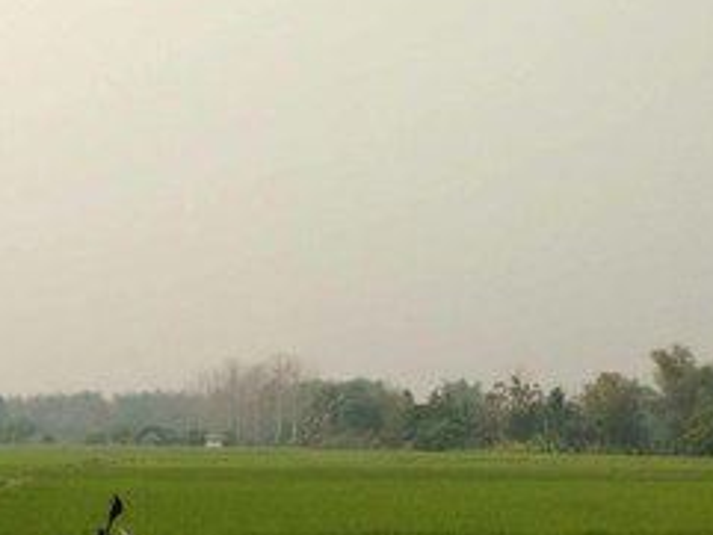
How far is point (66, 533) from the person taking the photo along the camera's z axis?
2883 centimetres

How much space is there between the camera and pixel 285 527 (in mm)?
32008

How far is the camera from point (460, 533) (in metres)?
31.1

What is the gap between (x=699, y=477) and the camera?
6632cm

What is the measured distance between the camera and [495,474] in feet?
220

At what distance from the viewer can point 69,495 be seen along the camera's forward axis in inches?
1762

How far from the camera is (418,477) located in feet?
206

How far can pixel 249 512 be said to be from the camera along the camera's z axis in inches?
1451

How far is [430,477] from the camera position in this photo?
206 feet
